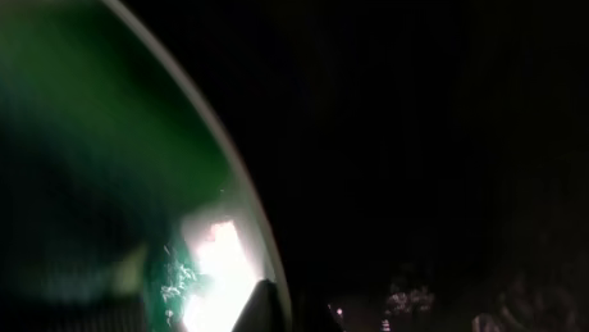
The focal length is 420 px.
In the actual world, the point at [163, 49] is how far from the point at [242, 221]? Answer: 44 millimetres
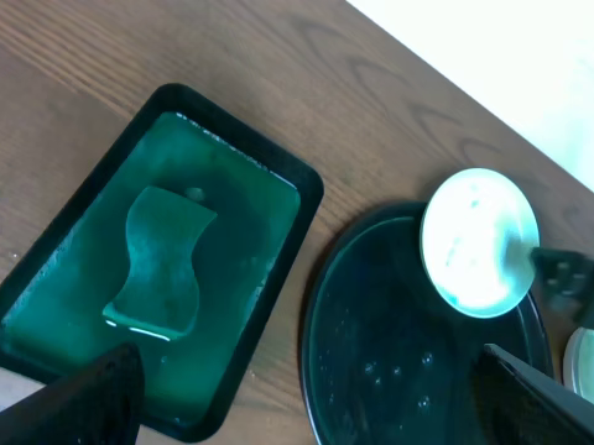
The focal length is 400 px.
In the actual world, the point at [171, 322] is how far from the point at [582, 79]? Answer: 607 millimetres
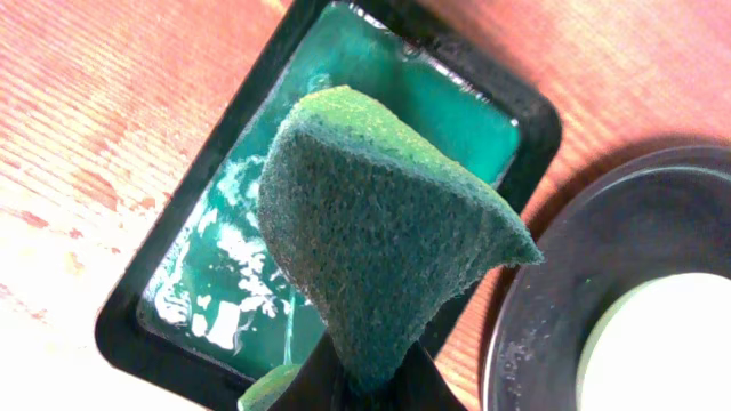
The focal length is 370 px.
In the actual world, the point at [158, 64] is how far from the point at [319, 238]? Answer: 223 millimetres
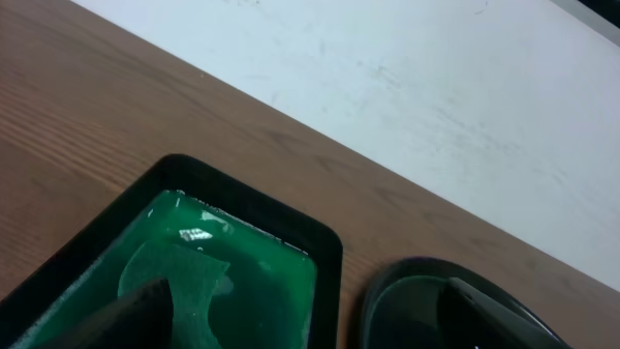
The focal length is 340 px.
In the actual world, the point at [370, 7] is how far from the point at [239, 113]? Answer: 255 millimetres
